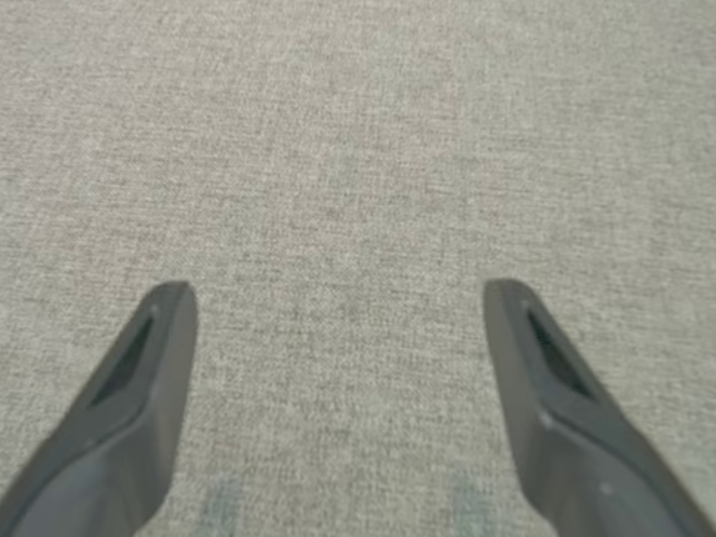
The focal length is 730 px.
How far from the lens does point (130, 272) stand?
6.73 inches

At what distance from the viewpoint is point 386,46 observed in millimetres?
225

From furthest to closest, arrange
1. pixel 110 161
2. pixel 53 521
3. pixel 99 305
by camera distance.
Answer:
pixel 110 161 → pixel 99 305 → pixel 53 521

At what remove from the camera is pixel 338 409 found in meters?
0.151

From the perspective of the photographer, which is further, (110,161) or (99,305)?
(110,161)

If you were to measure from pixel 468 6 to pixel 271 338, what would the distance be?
0.143 meters

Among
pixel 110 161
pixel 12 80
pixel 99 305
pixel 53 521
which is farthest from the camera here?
pixel 12 80

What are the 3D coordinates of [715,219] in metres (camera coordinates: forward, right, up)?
(0.182, 0.090, 0.012)

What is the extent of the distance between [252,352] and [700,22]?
18.8cm

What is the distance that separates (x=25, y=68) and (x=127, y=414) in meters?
0.180

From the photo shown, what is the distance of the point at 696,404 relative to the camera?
0.152 metres

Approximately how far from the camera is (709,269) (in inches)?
6.77

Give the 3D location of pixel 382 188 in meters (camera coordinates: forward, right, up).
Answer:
(0.186, 0.007, 0.021)

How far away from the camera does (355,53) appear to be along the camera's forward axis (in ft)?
0.732

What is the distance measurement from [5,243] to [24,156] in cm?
3.1

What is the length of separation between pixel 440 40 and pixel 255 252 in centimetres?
10.0

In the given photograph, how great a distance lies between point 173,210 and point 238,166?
0.85 inches

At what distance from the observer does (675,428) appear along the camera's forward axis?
0.487 feet

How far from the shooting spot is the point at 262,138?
19.9 cm

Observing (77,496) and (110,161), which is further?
(110,161)

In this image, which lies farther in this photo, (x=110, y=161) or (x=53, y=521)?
(x=110, y=161)

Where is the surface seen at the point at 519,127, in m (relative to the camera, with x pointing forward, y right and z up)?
(0.202, 0.045, 0.039)

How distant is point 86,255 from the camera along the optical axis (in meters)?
0.175
